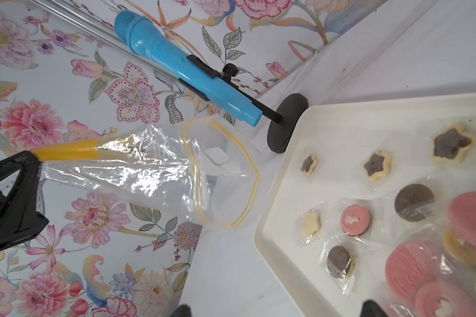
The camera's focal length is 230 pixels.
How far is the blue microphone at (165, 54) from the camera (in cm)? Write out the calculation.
True size ≈ 23.5 cm
Opposite edges: (116, 17), (256, 124)
Size in pixels = √((256 - 116)² + (124 - 17)²) = 176 px
Depth = focal length × true size / size in pixels = 230 × 23.5 / 176 = 30.7 cm
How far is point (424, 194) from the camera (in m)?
0.19
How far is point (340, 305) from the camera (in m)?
0.23
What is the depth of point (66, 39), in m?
0.62
